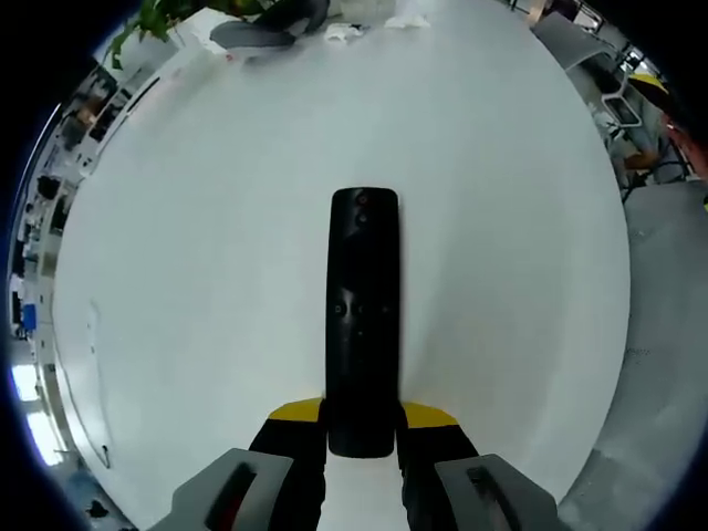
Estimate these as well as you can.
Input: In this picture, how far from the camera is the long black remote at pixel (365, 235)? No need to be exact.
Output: Around 11cm.
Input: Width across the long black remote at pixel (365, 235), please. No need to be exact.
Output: 3cm wide.
